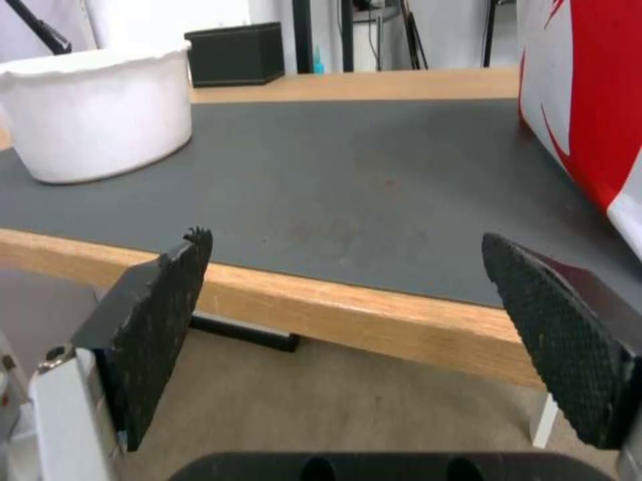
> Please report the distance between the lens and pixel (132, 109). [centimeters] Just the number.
36.7
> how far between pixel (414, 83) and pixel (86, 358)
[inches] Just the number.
26.1
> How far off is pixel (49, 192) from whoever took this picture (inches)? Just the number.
15.8
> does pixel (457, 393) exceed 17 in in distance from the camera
Yes
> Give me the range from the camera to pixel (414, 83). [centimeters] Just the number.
64.2
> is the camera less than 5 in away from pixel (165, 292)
Yes
